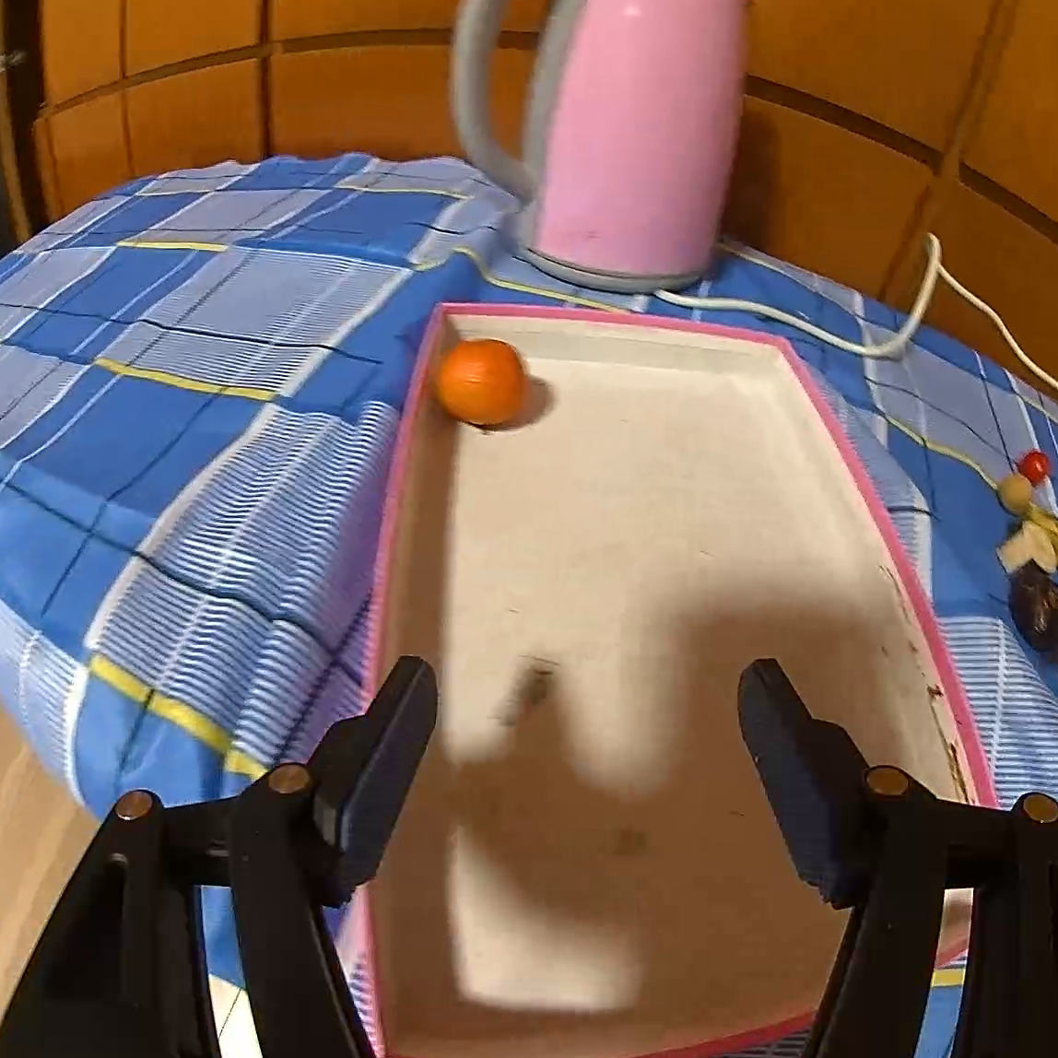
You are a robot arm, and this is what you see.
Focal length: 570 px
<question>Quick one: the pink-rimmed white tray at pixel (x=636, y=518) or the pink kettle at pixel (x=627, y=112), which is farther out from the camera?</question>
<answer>the pink kettle</answer>
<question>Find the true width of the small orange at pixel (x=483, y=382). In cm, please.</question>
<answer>4.2 cm</answer>
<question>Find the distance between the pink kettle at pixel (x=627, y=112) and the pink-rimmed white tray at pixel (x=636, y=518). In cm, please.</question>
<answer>23.6 cm</answer>
